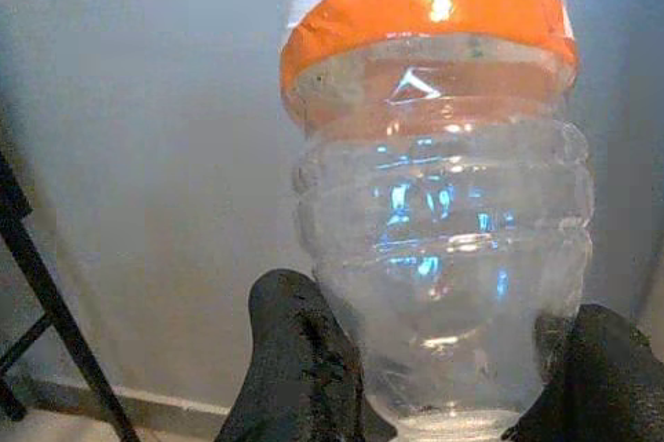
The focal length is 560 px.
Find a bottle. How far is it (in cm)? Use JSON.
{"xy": [444, 185], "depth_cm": 7.4}
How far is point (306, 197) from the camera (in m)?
0.085
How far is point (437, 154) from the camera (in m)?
0.074
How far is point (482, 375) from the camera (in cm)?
7.9
